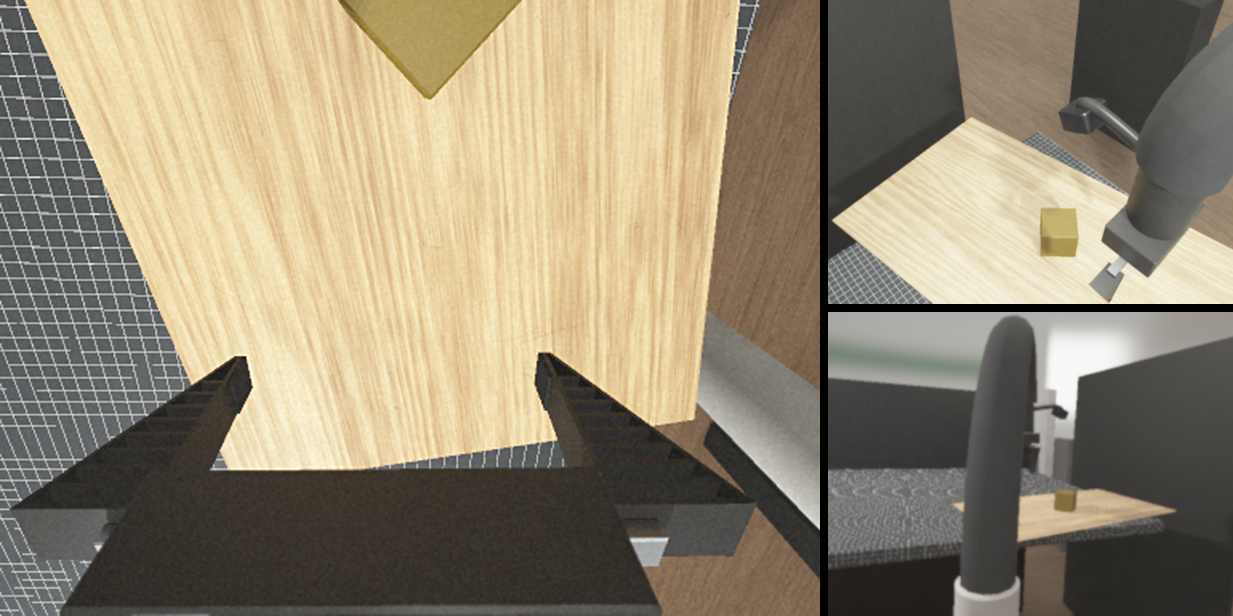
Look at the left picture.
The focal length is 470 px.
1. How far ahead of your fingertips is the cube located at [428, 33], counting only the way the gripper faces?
66 millimetres
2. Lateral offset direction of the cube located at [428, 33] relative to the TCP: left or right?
right
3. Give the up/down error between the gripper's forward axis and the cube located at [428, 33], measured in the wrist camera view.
up by 113 millimetres
